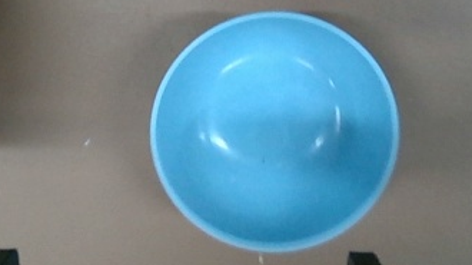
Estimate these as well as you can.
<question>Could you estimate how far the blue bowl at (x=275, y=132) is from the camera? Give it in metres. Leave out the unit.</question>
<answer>0.338</answer>
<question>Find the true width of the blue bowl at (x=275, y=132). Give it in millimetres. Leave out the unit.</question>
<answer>136</answer>
